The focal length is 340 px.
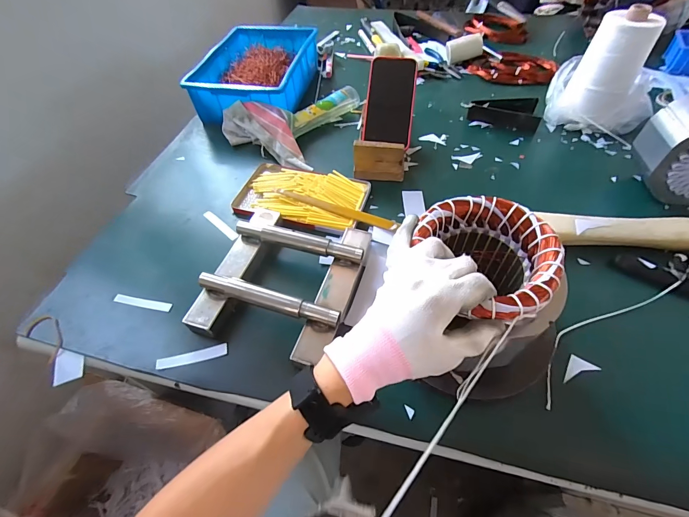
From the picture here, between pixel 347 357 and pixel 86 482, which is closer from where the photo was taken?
pixel 347 357

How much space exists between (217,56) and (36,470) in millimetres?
917

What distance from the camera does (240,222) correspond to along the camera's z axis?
18.40 inches

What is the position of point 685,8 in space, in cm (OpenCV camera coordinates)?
(73.5, -54.1, 73.6)

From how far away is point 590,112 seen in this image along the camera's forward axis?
60.4cm

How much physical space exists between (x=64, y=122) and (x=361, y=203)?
3.054 feet

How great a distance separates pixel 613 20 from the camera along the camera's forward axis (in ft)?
1.757

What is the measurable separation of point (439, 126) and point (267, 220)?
1.277ft

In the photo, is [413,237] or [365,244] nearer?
[413,237]

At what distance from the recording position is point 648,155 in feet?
1.570

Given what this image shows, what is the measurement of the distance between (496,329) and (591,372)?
0.628 ft

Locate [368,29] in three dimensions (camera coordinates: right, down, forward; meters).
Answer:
(0.062, -0.598, 0.892)

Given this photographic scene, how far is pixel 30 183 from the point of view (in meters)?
0.911

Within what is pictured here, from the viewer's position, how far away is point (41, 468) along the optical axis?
68.6 cm

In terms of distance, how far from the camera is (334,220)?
50.5 cm

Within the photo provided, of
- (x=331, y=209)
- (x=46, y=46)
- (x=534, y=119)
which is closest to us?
(x=331, y=209)

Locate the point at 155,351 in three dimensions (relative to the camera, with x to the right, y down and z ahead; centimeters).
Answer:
(-22.1, 10.8, 39.8)

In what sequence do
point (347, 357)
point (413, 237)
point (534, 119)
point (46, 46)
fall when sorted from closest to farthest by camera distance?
point (347, 357) < point (413, 237) < point (534, 119) < point (46, 46)

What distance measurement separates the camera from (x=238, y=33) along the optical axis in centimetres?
78.0

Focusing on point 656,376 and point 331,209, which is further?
point 331,209

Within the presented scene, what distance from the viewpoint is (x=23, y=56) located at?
79.4 centimetres

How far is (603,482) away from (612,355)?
12.9cm

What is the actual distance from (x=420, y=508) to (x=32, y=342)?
921mm
